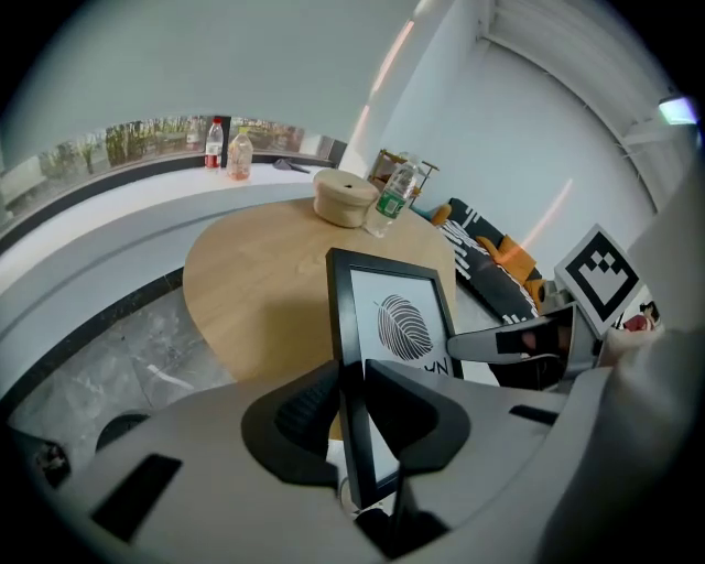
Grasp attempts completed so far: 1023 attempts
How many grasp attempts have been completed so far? So far, 1023 grasp attempts have been completed.
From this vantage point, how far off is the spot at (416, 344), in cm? 13.8 cm
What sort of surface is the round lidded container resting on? It is resting on a light wooden tabletop with rounded edges.
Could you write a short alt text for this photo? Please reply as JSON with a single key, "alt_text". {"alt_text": "A gripper holds a black picture frame with a leaf print in a room with a wooden table, a window and plastic bottles."}
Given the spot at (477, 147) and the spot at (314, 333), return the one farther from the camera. The spot at (477, 147)
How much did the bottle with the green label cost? Can't tell from the photo.
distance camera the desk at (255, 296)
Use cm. 20.7 cm
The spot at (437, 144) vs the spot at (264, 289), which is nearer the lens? The spot at (264, 289)
